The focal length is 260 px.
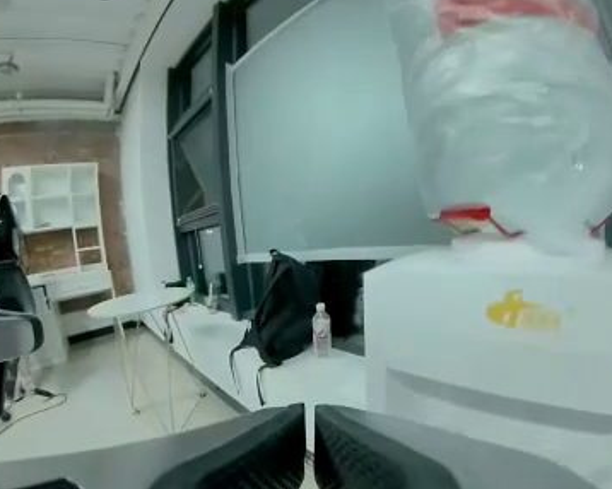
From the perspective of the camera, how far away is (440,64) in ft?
0.796

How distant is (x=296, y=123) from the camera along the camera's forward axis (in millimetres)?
1311

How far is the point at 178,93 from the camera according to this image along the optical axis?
7.734 feet

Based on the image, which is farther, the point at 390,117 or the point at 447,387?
the point at 390,117

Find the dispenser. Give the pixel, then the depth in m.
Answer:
(527, 349), 0.165 m

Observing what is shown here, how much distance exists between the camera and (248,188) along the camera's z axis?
5.400ft

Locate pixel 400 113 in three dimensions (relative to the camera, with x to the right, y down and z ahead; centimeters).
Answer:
(37.3, -52.7, 95.4)

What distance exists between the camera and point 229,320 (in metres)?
1.704

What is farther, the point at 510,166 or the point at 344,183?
the point at 344,183

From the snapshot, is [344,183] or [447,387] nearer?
[447,387]

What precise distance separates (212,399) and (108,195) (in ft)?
9.336

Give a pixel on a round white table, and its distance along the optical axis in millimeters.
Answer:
(142, 306), 1071 millimeters

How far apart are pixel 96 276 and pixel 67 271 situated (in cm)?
36.4

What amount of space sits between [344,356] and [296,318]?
0.940 feet

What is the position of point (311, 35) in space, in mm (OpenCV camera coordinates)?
(28, -1098, 1177)

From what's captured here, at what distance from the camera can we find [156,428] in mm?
1092

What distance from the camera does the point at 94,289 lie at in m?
2.462

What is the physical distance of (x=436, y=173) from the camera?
0.296 meters

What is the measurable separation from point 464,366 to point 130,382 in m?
2.239
